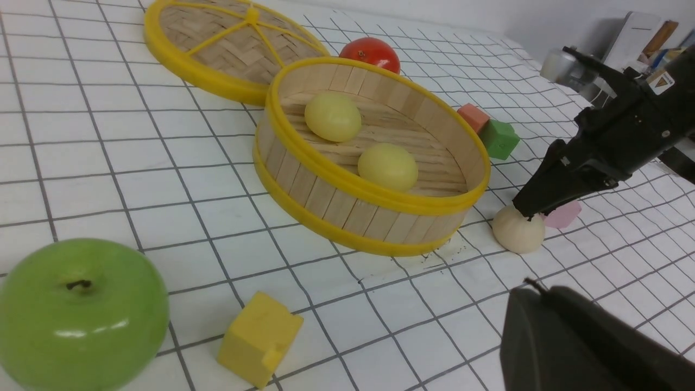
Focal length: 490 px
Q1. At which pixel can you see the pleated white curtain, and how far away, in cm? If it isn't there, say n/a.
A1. n/a

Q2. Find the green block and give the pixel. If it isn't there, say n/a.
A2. (500, 138)

